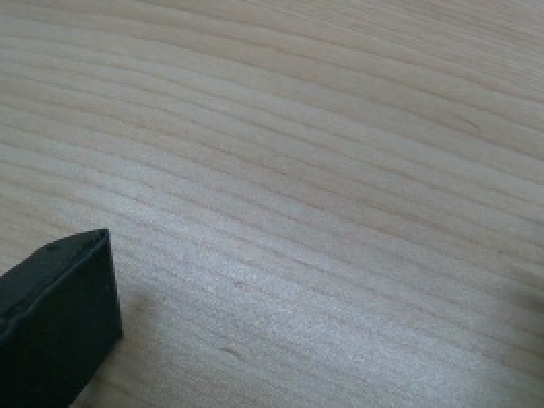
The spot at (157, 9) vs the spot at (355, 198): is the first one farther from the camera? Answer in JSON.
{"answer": true}
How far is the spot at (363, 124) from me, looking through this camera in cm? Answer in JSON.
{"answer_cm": 11.9}
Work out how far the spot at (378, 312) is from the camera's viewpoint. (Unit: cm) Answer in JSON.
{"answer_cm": 9.5}
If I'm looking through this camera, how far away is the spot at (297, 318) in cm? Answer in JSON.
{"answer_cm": 9.6}
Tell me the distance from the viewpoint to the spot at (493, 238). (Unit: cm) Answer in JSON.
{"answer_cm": 10.2}
